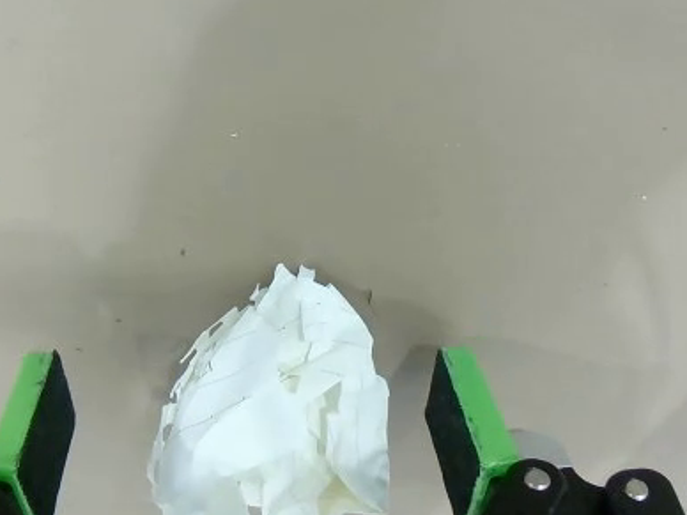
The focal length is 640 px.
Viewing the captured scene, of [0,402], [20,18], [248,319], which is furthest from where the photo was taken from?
[0,402]

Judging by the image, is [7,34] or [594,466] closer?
[7,34]

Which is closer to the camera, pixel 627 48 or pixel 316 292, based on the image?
pixel 627 48

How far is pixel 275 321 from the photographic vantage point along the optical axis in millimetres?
133

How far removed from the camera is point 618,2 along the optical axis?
10.8 cm

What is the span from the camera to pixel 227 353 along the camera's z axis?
12.6 centimetres

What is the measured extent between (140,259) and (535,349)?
9.6cm

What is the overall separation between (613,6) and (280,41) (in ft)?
0.208

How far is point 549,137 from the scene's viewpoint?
0.123m

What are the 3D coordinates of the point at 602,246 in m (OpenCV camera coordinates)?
(0.058, -0.002, 0.137)

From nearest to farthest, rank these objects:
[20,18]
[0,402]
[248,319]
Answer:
1. [20,18]
2. [248,319]
3. [0,402]

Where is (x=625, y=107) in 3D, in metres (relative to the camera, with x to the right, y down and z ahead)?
(0.057, -0.029, 0.120)

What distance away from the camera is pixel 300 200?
13.1 cm

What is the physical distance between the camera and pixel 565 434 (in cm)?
17.1

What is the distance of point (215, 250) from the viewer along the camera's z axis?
0.450 feet

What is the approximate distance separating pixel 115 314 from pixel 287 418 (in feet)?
0.165

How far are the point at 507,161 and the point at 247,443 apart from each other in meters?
0.076

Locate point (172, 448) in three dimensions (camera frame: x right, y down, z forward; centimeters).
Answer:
(-3.4, 3.9, 12.3)

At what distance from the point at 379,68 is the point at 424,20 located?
0.040ft

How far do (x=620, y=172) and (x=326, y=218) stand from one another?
2.49 inches

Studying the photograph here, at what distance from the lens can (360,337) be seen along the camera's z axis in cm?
13.9

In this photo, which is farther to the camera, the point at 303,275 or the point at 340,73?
the point at 303,275

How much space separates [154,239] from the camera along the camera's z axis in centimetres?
13.6
